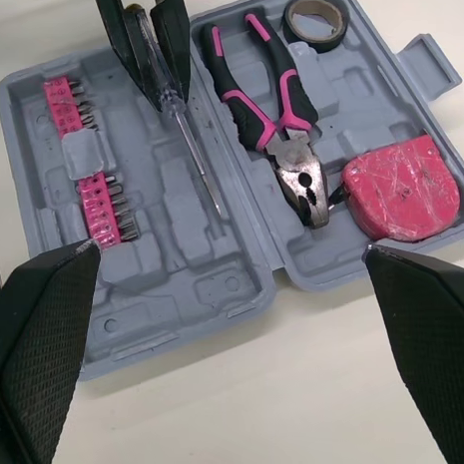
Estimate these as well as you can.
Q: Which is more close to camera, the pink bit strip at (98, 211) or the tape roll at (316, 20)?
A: the pink bit strip
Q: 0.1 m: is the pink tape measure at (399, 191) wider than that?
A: no
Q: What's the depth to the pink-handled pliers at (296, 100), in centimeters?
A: 23.0 cm
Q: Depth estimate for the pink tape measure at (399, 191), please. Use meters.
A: 0.210 m
